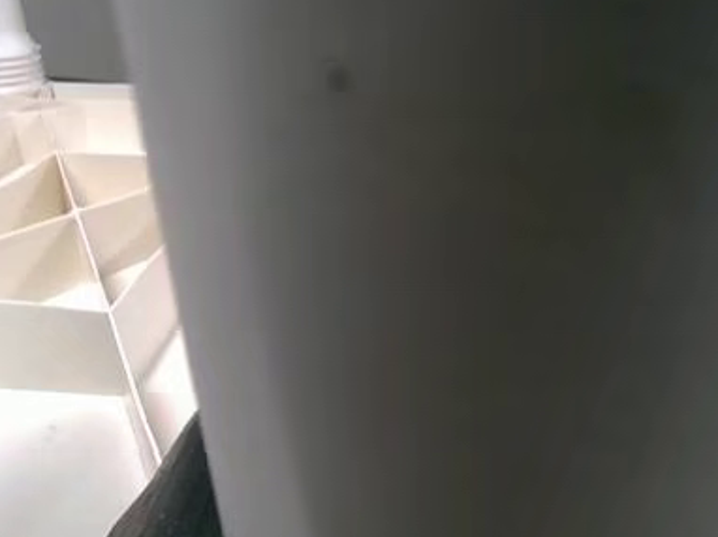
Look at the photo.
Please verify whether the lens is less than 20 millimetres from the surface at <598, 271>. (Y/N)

N.

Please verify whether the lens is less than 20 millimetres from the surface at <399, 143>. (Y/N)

N.

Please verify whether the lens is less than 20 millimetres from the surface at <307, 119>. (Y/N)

N.

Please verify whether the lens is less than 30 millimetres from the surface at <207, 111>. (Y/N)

N.

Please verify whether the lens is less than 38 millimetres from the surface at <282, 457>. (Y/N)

N.

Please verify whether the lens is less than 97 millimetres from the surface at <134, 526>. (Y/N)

Y.

